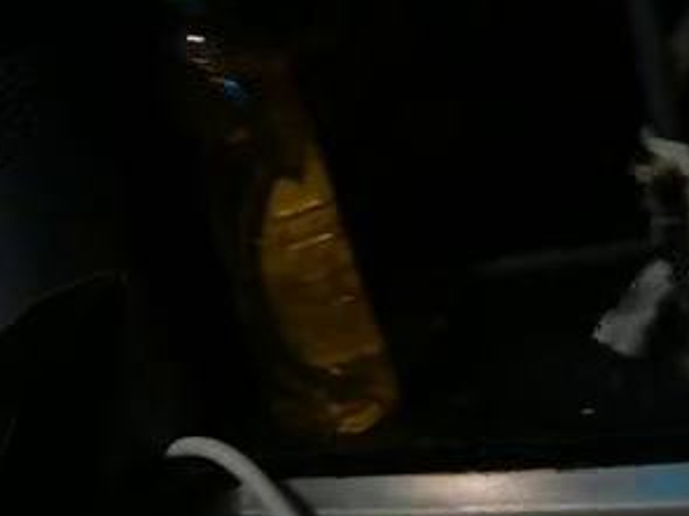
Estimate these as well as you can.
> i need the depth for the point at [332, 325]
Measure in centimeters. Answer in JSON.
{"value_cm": 52.0}
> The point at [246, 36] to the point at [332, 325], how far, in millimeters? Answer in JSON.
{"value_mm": 164}
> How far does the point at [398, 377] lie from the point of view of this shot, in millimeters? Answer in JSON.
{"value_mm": 535}
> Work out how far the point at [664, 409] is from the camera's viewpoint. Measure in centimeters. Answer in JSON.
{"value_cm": 45.4}
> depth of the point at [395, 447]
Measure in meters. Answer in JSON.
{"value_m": 0.504}
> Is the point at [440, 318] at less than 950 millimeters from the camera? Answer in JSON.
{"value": true}
